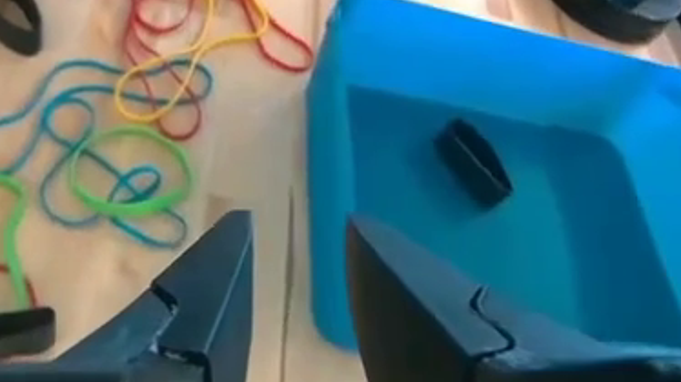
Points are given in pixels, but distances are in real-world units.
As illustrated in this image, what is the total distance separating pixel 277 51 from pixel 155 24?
3.05 inches

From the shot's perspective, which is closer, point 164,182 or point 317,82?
point 164,182

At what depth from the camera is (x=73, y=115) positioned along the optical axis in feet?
0.955

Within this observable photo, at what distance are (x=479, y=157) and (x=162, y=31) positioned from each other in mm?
204

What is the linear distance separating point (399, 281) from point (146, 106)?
26.2 centimetres

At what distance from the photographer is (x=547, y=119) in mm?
426

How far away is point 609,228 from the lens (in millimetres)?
403

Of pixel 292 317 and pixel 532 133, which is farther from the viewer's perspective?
pixel 532 133

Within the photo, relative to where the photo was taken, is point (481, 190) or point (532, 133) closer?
point (481, 190)

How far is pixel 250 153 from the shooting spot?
0.324 meters

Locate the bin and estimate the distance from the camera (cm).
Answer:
[532, 255], 36.6 cm

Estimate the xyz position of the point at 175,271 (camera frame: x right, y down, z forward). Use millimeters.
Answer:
(-22, 11, 78)

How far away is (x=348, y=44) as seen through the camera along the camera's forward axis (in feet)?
1.152

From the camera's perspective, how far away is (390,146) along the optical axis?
0.365m

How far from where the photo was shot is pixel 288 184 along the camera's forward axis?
1.064 feet

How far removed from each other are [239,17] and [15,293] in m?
0.216

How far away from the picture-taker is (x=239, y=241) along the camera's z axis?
9.0 cm

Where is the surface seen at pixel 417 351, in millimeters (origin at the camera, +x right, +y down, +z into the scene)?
(9, 20, 78)
